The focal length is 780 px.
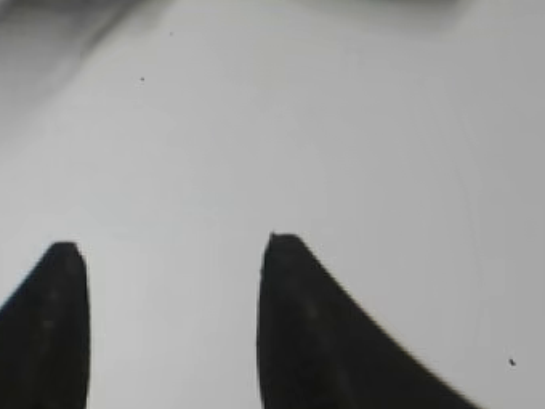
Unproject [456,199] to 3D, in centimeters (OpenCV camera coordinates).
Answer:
(9.4, -0.3, 42.1)

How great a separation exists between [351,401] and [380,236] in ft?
1.069

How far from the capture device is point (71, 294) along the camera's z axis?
0.099 metres

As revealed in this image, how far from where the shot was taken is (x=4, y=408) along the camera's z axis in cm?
7.4

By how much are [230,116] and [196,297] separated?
0.371 feet

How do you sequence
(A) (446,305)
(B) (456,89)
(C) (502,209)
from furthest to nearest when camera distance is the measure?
1. (B) (456,89)
2. (C) (502,209)
3. (A) (446,305)

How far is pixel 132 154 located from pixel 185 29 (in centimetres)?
10.1

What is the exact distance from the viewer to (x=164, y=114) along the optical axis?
1.412 feet

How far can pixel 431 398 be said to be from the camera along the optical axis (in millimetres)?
82

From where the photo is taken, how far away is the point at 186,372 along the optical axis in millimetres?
351

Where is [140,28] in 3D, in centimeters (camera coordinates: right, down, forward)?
(-8.0, -10.7, 46.6)

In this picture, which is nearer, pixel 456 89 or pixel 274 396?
pixel 274 396

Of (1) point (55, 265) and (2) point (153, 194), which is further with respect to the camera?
(2) point (153, 194)

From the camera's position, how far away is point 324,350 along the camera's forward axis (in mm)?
90

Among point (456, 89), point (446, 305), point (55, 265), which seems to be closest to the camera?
point (55, 265)

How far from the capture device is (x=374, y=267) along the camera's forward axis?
0.392 metres

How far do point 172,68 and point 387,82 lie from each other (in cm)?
12.5

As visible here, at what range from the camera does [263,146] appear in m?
0.426

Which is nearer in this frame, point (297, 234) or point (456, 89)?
point (297, 234)

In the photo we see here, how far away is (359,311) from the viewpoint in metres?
0.100

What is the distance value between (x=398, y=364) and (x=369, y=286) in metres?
0.301

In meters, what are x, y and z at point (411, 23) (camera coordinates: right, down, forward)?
(0.086, -0.113, 0.496)

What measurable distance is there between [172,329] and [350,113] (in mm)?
165
